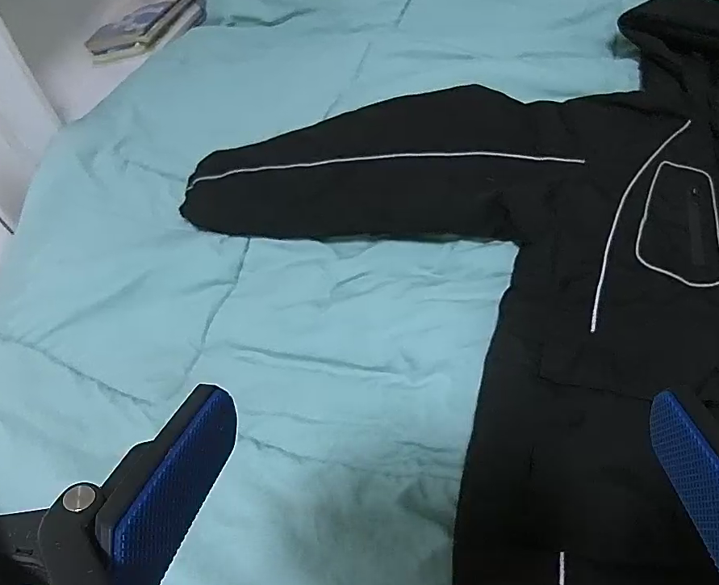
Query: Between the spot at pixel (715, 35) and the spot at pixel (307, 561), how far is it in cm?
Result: 81.8 cm.
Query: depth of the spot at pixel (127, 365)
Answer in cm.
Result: 48.8 cm.
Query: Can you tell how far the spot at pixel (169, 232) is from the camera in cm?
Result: 56.7 cm.
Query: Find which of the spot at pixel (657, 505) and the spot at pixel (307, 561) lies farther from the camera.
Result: The spot at pixel (307, 561).
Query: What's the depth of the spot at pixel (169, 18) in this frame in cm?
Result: 81.5 cm.
